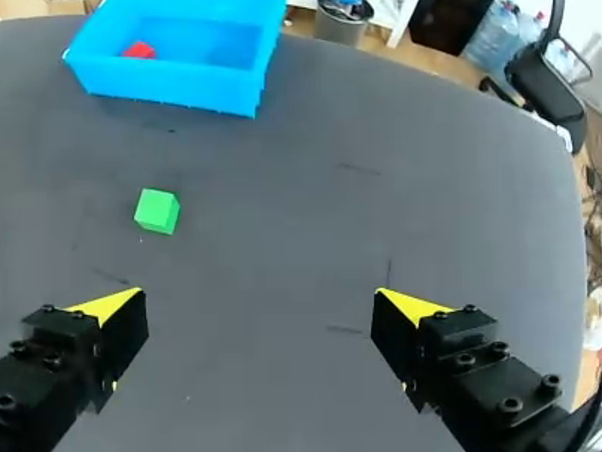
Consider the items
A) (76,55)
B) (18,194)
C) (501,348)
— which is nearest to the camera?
(501,348)

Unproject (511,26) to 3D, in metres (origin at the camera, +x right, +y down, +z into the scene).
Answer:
(1.184, -1.006, 1.157)

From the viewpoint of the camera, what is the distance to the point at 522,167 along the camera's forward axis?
355mm

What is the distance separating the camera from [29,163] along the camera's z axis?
0.849ft

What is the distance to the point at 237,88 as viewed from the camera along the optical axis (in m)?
0.269

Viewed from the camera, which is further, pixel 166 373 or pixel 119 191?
pixel 119 191

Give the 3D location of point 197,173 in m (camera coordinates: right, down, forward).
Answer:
(-0.100, -0.049, 0.290)

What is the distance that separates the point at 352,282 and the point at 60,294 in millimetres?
280

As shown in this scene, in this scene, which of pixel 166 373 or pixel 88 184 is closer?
pixel 166 373

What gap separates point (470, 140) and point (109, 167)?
0.424 meters

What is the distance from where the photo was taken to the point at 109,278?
24.9 centimetres

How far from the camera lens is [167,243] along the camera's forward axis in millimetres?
268

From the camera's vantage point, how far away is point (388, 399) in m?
0.256

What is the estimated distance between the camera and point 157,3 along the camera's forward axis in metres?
0.316

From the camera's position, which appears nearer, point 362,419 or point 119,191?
point 362,419

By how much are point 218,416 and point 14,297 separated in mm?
241

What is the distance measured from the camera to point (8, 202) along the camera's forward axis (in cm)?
24.2

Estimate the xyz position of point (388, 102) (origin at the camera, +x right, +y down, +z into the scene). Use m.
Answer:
(0.108, -0.145, 0.349)

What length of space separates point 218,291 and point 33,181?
24.6 cm

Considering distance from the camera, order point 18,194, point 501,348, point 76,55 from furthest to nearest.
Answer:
point 18,194 > point 76,55 > point 501,348

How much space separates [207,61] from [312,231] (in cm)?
23.6

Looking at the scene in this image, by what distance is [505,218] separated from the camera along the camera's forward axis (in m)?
0.327

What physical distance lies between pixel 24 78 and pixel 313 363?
0.520m
